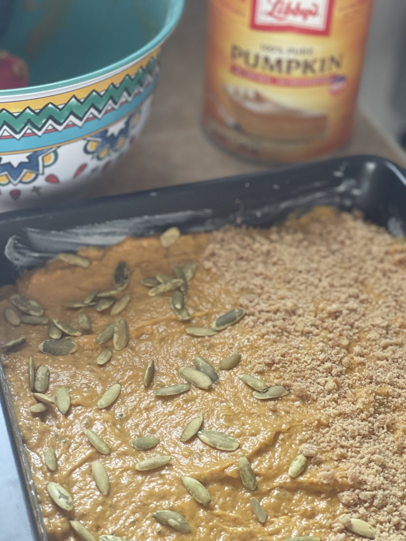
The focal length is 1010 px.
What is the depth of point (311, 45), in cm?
38.3
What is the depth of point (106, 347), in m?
0.33
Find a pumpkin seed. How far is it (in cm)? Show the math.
Pixel: (218, 440)
Edge pixels: (197, 433), (238, 446)
Span in pixels = sqrt((238 - 197)**2 + (446 - 433)**2) = 43 px
Physical span ~ 1.3 cm
Distance = focal length * physical span / span in pixels = 1010 * 1.3 / 43 = 30.5 cm
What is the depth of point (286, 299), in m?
0.34
